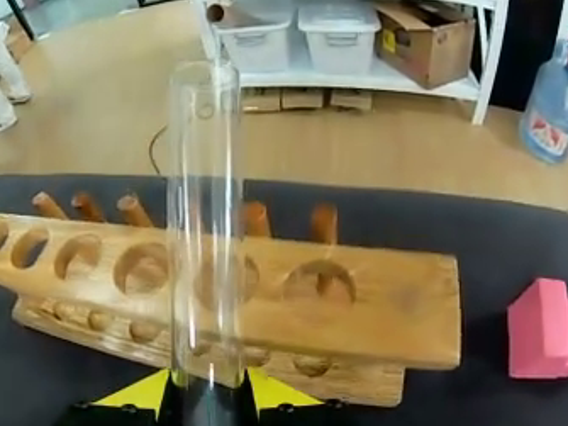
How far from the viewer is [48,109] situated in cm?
195.1

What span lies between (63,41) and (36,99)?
1108 millimetres

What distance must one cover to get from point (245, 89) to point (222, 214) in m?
1.57

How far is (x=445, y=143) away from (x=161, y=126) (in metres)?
1.27

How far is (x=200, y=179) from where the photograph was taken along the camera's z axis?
0.383ft

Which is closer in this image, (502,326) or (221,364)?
(221,364)

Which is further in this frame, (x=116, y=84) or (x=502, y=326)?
(x=116, y=84)

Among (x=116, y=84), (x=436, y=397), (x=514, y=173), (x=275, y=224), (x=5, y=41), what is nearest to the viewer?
(x=436, y=397)

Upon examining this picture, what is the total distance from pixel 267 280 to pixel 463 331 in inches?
5.20

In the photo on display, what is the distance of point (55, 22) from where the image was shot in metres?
3.16

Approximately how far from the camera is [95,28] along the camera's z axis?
2.75m

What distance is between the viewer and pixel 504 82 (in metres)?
1.34

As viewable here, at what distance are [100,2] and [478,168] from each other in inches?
147.29

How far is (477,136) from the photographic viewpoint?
1345 millimetres

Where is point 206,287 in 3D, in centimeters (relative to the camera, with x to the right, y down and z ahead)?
(-2.4, 2.3, 10.7)

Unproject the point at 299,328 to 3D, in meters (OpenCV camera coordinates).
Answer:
(0.005, 0.032, 0.098)

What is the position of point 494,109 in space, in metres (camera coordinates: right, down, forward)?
(1.015, -0.498, 1.443)

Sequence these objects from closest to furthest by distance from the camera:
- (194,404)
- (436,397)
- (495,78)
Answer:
(194,404) → (436,397) → (495,78)

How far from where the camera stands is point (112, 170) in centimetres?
148.7

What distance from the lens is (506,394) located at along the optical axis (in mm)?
148

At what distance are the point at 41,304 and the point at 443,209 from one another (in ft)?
0.88

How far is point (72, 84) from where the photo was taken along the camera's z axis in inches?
82.67
